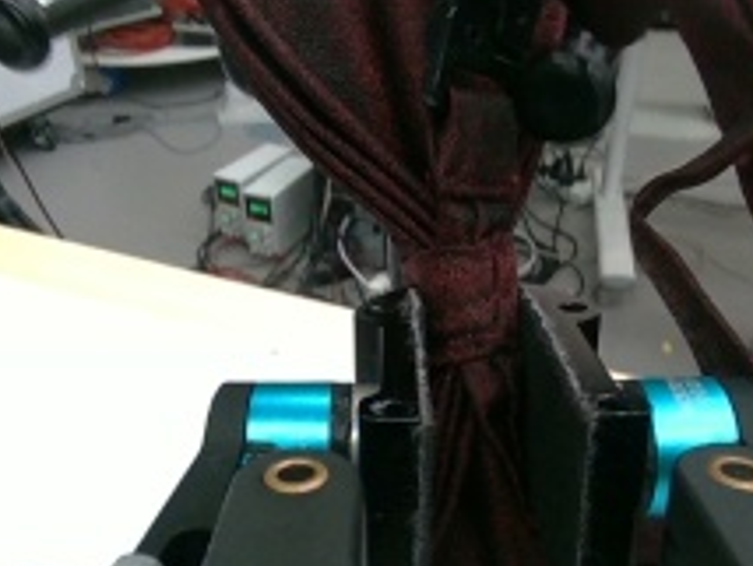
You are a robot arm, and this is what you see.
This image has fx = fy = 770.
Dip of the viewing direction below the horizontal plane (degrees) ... 32 deg
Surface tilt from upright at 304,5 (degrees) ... 30 deg
